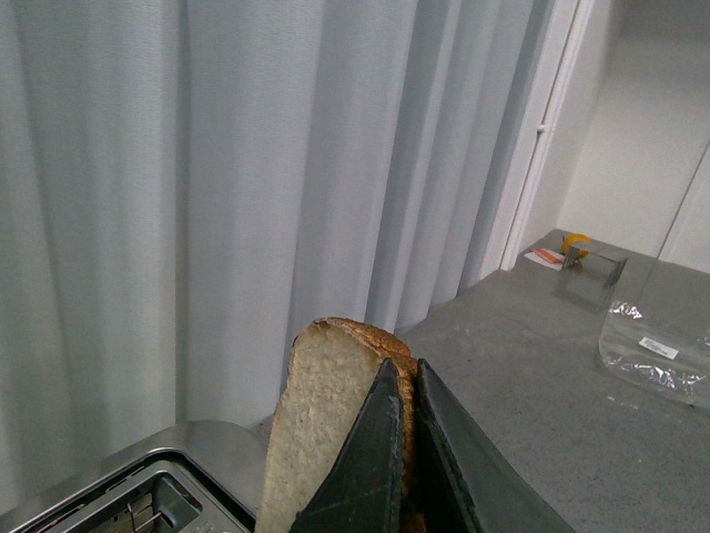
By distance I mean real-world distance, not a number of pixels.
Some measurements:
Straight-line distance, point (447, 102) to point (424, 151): 89 millimetres.
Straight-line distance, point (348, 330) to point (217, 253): 348 millimetres.
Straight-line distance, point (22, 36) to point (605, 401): 759 millimetres.
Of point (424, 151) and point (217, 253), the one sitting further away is point (424, 151).
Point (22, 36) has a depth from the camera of 283 millimetres.
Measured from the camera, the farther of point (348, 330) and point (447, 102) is point (447, 102).
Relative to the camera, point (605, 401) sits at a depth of 638 millimetres.
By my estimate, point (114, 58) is 285 millimetres from the camera.
